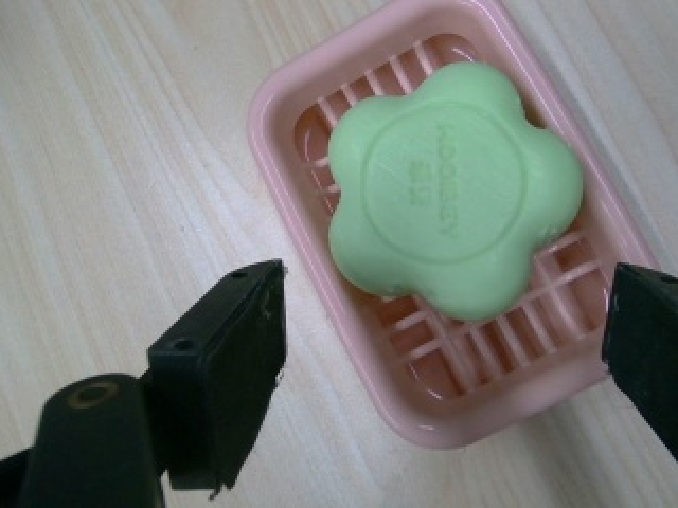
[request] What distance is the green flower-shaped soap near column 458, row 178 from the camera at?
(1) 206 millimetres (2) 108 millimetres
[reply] 2
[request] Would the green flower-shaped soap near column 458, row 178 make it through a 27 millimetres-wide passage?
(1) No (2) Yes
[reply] 1
